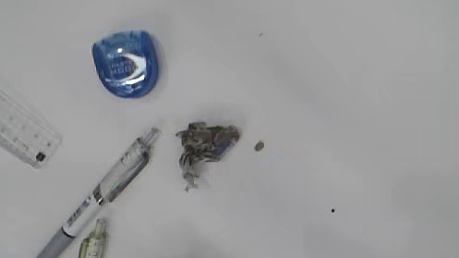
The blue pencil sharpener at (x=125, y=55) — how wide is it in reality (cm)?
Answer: 4 cm.
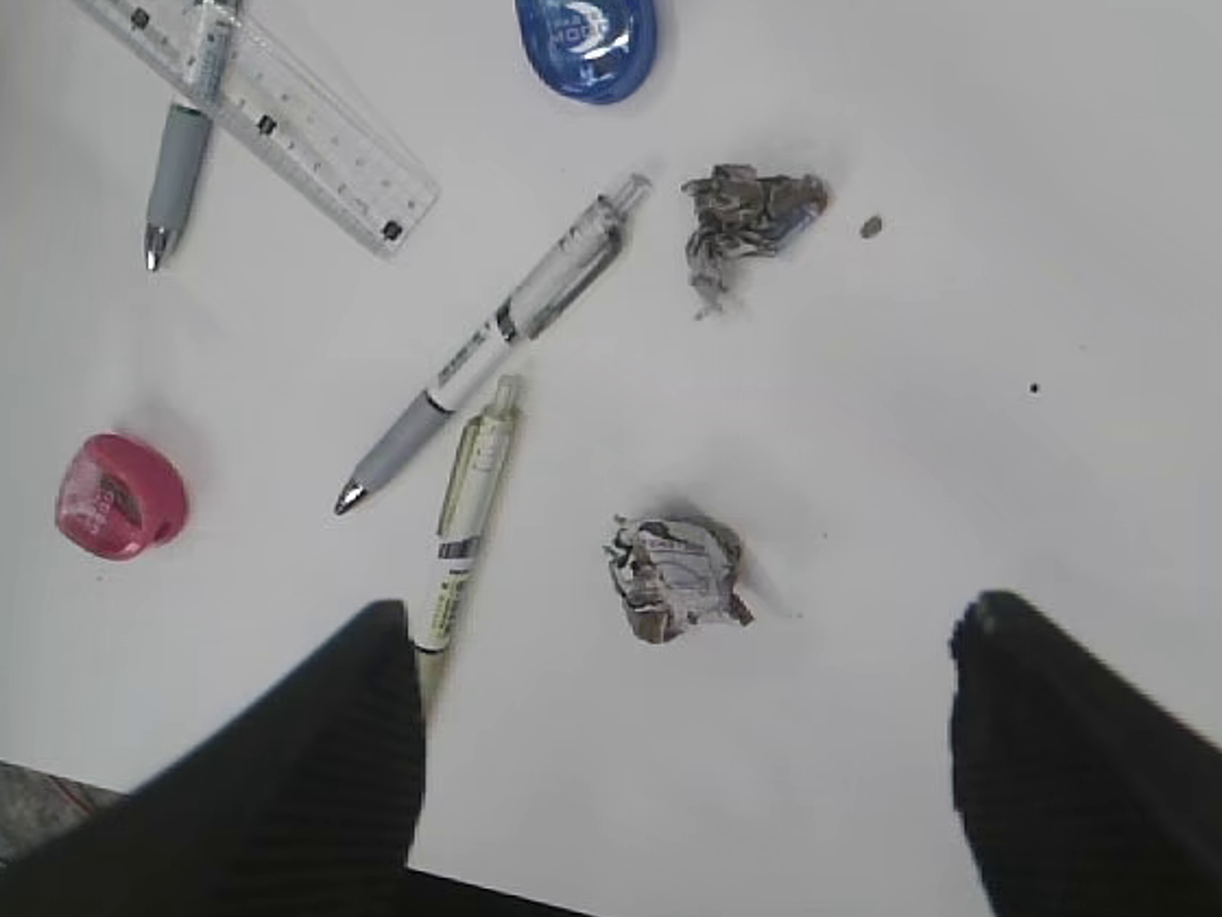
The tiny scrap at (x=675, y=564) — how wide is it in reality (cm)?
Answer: 4 cm.
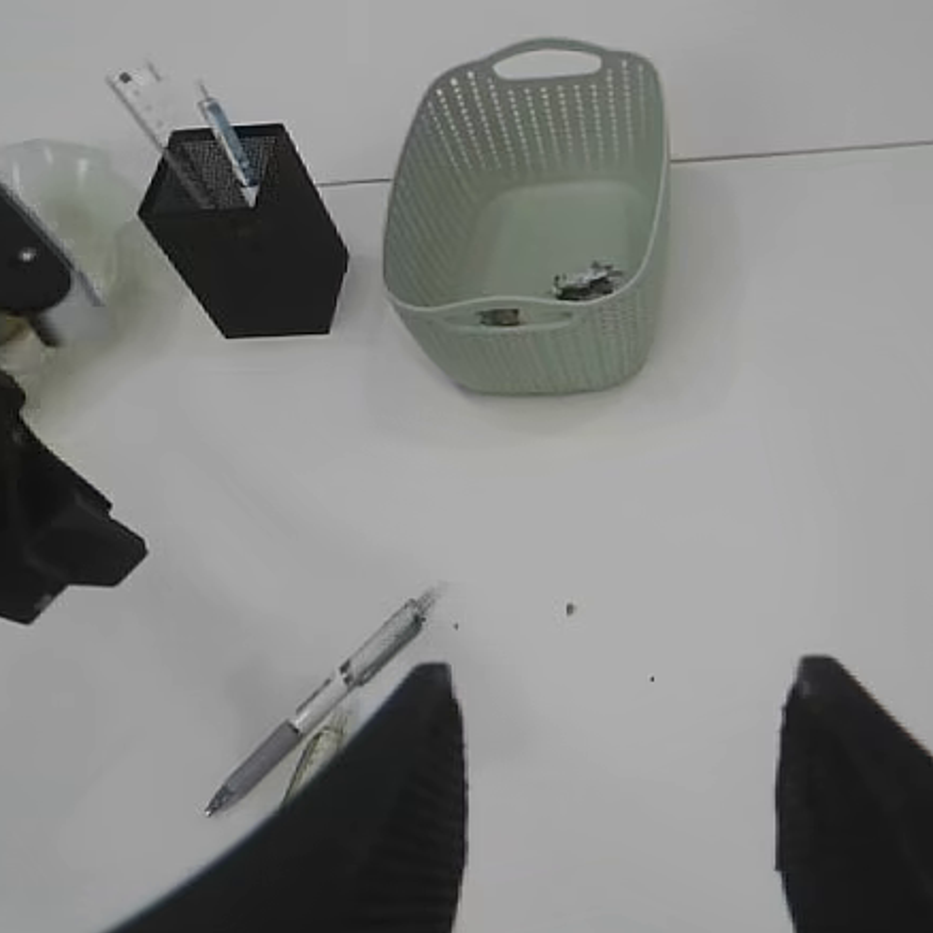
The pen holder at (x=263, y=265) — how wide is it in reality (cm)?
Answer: 9 cm.
